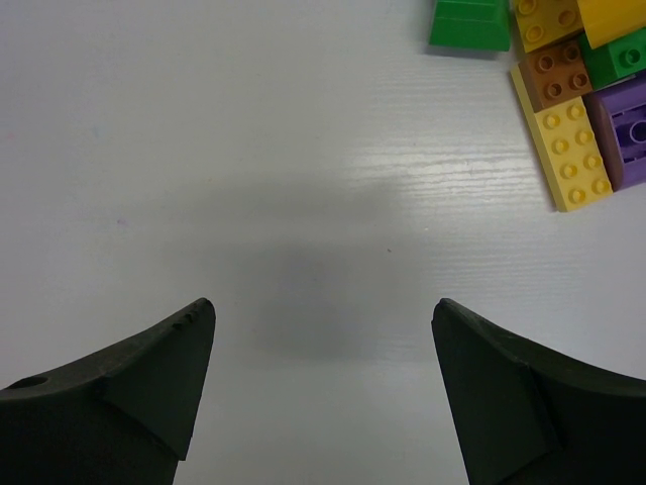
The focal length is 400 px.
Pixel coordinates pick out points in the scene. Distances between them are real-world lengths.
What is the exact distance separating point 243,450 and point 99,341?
141 millimetres

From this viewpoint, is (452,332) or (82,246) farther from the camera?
(82,246)

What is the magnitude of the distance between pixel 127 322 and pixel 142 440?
9.50 inches

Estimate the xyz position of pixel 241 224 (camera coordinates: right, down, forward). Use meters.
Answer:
(-0.061, -0.014, 0.282)

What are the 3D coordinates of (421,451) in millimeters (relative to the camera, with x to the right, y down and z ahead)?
(68, 150, 287)

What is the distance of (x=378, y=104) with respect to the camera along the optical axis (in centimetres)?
26.1

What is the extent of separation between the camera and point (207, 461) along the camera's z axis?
0.310 metres

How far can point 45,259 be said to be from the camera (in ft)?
1.000

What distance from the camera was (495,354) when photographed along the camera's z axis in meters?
0.093

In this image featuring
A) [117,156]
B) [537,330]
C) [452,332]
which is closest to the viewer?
[452,332]

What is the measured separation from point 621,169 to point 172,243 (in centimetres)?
29.6

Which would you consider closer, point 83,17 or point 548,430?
point 548,430

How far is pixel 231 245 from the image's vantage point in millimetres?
285

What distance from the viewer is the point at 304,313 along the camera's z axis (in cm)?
28.4

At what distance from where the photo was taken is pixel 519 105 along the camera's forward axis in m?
0.250

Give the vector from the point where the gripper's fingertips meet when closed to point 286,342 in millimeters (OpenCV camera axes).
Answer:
(-28, 47, 140)

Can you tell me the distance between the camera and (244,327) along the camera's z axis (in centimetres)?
29.1

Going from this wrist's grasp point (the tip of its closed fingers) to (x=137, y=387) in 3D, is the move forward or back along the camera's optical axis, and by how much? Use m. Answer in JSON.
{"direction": "back", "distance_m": 0.061}

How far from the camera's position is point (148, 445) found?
0.305 feet

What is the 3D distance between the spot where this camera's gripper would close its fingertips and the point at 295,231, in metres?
0.135

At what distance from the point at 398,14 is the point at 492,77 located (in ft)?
0.236

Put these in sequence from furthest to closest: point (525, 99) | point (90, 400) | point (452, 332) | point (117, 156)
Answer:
point (117, 156) > point (525, 99) > point (452, 332) > point (90, 400)

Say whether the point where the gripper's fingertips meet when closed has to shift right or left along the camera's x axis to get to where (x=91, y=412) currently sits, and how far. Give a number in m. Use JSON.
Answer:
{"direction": "left", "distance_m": 0.040}

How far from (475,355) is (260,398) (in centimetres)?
22.9

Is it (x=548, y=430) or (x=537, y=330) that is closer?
(x=548, y=430)

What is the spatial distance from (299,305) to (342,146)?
0.115 meters

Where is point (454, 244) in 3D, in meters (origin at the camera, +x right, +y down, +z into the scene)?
(0.085, -0.001, 0.266)
